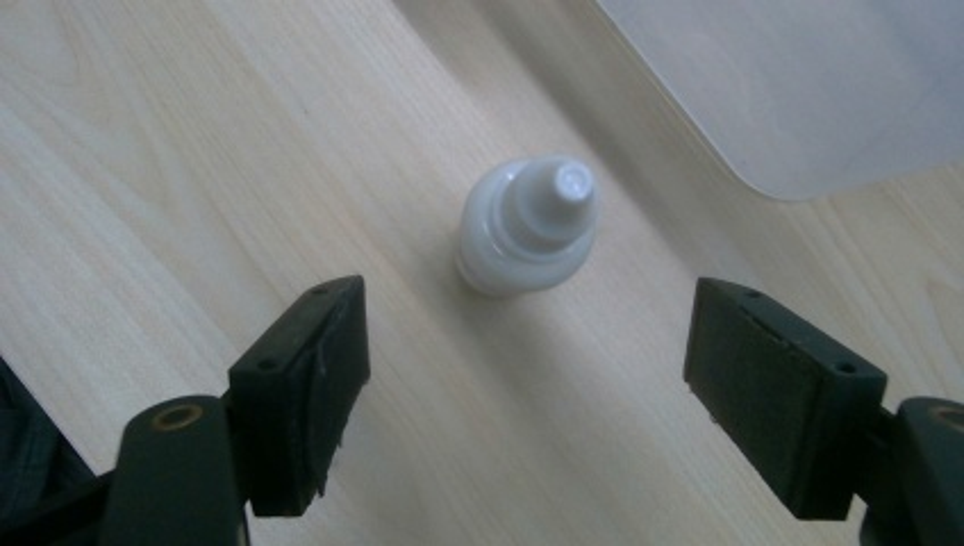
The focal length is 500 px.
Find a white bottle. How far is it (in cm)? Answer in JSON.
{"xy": [526, 235], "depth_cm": 10.7}
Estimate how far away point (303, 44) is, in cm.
16.1
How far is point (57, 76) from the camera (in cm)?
15.3
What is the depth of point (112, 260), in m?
0.150
